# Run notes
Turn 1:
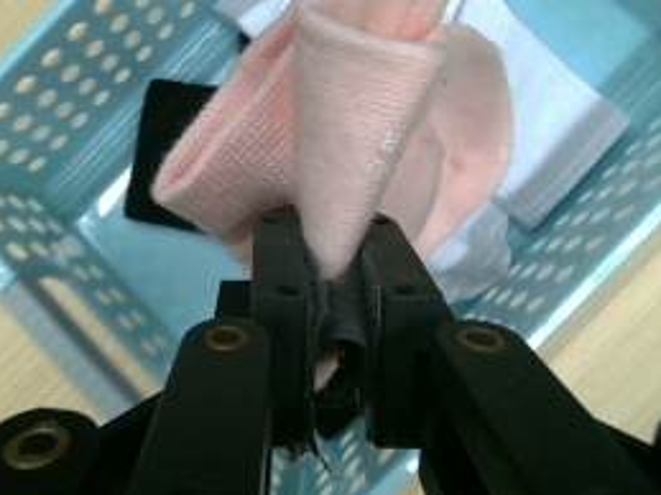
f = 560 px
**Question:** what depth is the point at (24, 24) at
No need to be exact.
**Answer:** It's 11 inches away.

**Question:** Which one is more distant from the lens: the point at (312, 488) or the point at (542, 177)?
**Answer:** The point at (542, 177) is the more distant one.

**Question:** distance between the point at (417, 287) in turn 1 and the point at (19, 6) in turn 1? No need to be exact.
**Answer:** Roughly 12 inches.

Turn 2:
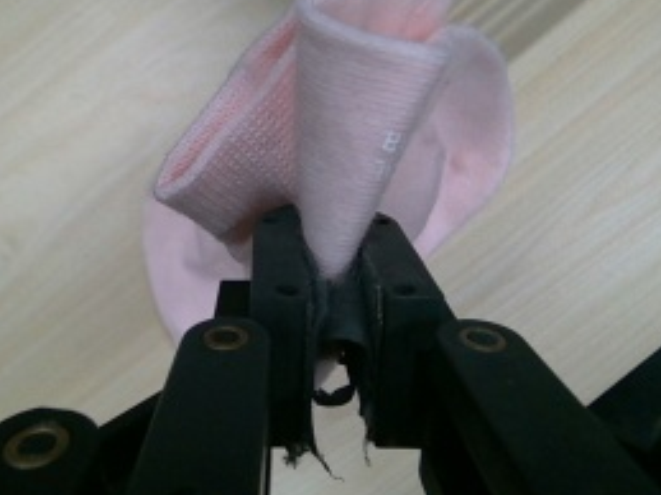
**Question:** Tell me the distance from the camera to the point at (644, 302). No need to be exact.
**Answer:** Roughly 11 inches.

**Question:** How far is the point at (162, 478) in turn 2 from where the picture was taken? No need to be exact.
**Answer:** About 2 inches.

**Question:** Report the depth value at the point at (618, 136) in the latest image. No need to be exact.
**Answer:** 11 inches.

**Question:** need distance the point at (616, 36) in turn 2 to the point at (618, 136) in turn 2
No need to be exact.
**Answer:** 2 inches or so.

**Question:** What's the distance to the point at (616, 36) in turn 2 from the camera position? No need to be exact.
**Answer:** Its depth is about 11 inches.

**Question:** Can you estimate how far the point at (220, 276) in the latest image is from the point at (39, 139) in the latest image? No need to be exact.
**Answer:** roughly 5 inches

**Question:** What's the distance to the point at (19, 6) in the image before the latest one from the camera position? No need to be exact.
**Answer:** Approximately 11 inches.

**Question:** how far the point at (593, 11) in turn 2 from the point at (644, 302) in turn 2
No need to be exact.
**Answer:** About 6 inches, straight-line.

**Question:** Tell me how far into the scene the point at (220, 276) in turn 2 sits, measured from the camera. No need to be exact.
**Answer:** Maybe 11 inches.

